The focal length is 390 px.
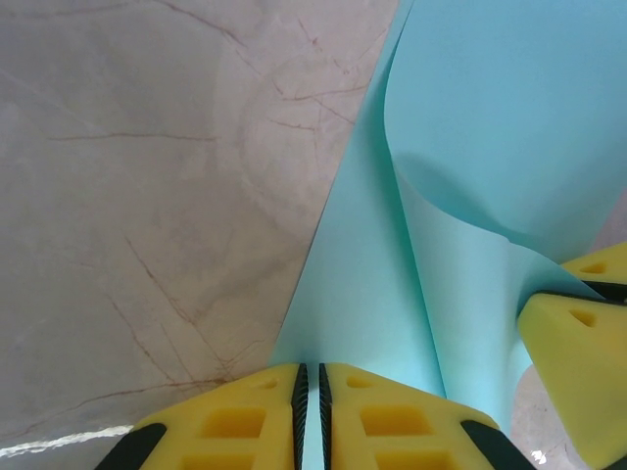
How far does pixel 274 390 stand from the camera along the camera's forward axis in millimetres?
74

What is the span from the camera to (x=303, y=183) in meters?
0.07

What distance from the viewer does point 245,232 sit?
7.3 centimetres

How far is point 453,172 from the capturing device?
0.09m

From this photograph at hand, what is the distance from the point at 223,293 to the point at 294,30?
0.05m

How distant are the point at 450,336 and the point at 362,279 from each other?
0.03m

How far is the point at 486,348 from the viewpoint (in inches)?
4.16

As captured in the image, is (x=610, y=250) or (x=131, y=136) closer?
(x=131, y=136)

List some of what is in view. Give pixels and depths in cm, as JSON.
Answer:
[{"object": "sheet", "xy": [459, 146], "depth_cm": 8.7}]

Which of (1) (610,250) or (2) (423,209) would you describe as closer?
(2) (423,209)

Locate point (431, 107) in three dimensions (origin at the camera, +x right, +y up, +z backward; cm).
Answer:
(2.6, 2.7, -8.0)

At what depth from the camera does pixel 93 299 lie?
66mm

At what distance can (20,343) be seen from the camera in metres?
0.06

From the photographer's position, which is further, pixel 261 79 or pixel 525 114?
pixel 525 114

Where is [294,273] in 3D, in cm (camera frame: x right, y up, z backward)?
(-0.3, -0.8, -8.1)

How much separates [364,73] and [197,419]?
6.8 cm

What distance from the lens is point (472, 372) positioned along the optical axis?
109 mm

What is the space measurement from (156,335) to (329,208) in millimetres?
42
